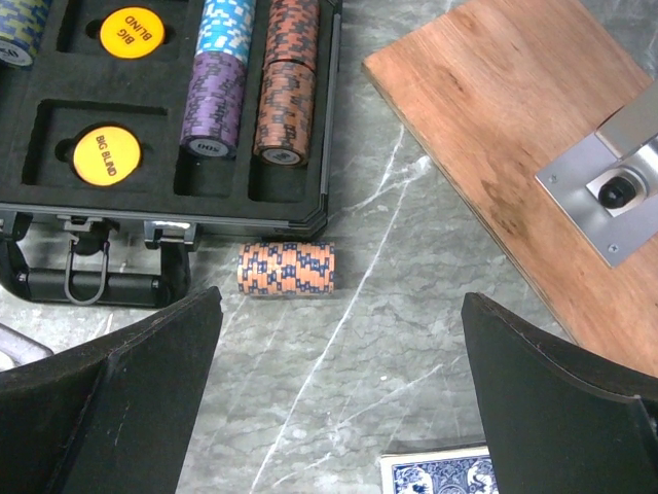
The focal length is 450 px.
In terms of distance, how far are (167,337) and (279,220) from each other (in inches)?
8.11

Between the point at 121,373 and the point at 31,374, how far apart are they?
0.049 feet

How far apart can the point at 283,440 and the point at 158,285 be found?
144 millimetres

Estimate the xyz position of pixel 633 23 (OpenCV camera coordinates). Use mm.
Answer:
(309, -227, 429)

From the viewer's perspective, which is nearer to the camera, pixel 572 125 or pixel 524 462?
pixel 524 462

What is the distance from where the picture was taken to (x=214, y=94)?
31.9cm

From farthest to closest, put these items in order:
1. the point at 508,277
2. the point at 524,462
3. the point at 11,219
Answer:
1. the point at 508,277
2. the point at 11,219
3. the point at 524,462

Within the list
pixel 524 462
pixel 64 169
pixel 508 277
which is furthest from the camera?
pixel 508 277

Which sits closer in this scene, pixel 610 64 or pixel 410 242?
pixel 410 242

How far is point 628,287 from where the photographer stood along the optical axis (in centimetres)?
34.7

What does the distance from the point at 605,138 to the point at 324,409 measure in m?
0.295

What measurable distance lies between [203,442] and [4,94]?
12.01 inches

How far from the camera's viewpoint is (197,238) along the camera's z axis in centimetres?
32.0

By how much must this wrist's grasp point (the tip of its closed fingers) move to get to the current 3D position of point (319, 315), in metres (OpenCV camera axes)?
(-0.011, 0.035, 0.201)

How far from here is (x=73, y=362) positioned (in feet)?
0.288

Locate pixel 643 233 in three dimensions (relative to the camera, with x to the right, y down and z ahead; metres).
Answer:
(0.264, -0.012, 0.356)

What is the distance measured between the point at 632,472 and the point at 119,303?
0.337 m

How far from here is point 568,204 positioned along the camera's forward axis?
0.362 m

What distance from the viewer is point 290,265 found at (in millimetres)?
319

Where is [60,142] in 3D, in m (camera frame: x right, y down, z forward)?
(-0.198, -0.077, 0.339)

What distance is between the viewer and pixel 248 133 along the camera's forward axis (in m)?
0.328

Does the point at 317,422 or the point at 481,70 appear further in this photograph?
the point at 481,70

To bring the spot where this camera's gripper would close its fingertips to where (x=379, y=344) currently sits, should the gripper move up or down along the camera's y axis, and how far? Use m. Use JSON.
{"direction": "down", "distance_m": 0.057}

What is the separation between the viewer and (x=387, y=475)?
0.306 m

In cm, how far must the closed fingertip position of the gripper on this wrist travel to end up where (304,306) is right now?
20.5

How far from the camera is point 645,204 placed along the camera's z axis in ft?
1.186

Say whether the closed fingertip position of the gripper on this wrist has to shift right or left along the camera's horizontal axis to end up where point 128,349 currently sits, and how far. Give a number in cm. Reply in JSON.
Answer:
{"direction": "left", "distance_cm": 4.5}
